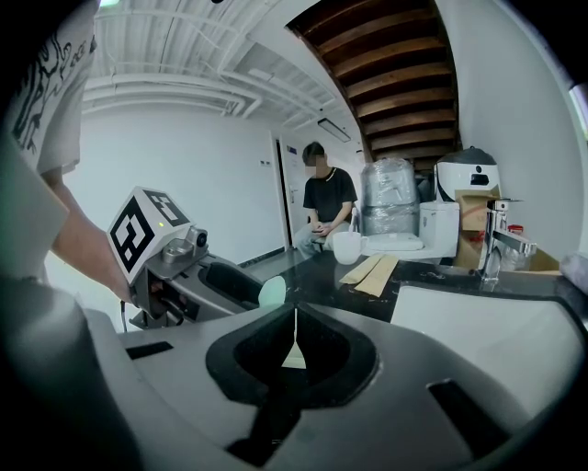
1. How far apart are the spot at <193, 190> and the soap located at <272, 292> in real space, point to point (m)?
1.905 meters
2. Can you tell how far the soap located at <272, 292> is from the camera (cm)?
13.1 centimeters
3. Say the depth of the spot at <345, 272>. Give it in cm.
34.1 centimeters
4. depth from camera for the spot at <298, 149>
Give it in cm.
248.3 centimeters
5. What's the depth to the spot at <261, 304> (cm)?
12.7 centimeters
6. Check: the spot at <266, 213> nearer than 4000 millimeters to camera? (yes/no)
Yes
